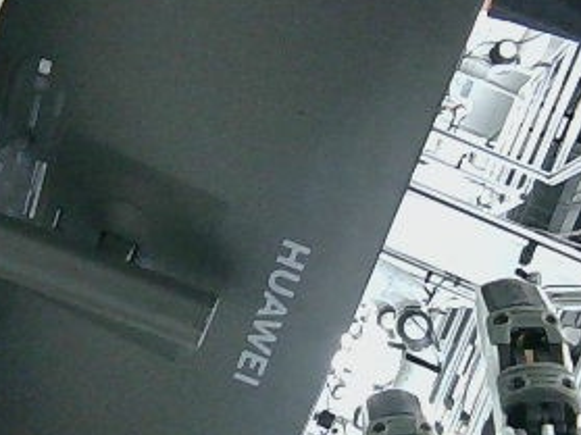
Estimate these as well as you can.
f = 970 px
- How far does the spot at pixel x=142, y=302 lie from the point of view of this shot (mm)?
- approx. 555 mm
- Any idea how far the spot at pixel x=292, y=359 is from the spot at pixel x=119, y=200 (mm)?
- approx. 149 mm
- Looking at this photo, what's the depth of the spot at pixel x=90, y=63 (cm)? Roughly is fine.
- approx. 61 cm
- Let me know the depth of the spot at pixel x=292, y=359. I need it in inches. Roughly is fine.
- approx. 24 in
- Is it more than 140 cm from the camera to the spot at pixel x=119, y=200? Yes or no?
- no
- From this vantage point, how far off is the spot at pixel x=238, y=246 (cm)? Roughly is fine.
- approx. 61 cm
